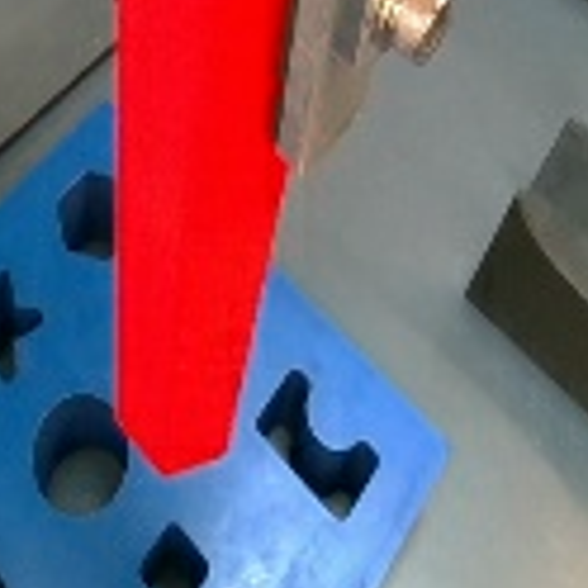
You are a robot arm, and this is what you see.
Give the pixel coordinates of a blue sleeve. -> Can't see any blue sleeve
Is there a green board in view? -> No
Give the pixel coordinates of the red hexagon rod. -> column 201, row 149
